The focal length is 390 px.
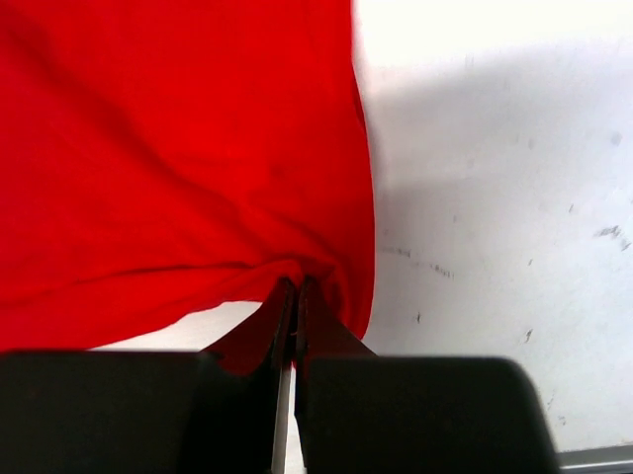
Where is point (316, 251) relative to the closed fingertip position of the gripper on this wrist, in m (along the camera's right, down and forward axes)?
(0.006, -0.013, 0.007)

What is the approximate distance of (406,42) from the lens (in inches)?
5.11

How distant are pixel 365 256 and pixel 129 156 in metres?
0.101

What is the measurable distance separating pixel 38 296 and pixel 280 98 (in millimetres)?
142

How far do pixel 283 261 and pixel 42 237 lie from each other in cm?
10.5

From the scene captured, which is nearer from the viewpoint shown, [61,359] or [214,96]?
[61,359]

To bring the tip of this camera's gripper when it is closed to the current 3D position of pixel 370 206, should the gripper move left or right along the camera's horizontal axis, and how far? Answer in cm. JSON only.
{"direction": "right", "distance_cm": 2.7}

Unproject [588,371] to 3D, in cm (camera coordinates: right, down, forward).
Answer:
(13.0, 6.2, 18.3)

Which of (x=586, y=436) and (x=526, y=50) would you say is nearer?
(x=526, y=50)

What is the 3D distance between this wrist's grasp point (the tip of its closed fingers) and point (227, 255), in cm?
3.4

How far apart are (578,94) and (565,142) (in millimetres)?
17

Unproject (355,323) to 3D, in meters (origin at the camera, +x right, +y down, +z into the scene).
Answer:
(0.017, 0.035, 0.170)

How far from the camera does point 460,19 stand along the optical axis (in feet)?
0.412

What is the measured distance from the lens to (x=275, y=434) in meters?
0.067

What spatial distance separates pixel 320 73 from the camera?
0.439 feet

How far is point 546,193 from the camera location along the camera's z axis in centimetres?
14.8

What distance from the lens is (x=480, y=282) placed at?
16.7 cm

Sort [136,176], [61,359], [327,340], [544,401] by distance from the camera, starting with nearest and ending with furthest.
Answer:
[61,359], [327,340], [136,176], [544,401]

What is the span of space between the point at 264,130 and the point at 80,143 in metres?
0.073

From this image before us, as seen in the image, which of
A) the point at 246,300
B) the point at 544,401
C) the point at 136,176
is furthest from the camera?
the point at 544,401

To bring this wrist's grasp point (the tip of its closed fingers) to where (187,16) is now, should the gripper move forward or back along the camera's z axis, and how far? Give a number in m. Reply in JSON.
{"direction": "back", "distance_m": 0.020}

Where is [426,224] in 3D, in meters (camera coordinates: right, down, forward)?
(0.045, -0.007, 0.157)

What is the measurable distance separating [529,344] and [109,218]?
0.195 m

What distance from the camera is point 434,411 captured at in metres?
0.031

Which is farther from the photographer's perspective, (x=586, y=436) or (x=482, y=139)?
(x=586, y=436)

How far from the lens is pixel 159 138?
14.6 centimetres

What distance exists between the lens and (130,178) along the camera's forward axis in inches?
5.98
